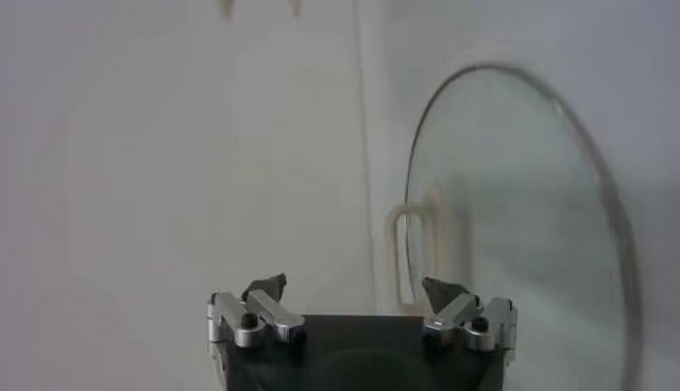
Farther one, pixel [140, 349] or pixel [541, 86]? pixel [140, 349]
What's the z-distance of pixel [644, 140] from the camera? 16.3 cm
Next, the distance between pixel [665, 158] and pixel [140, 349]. 71.7 cm
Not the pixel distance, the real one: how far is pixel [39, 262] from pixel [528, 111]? 73.2 cm
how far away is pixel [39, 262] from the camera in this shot 57.8 cm
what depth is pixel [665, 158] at 15.5 cm
